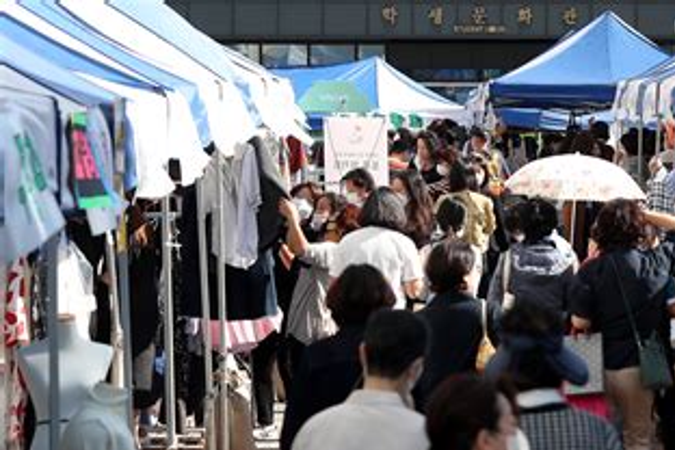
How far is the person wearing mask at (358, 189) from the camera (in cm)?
1442.2
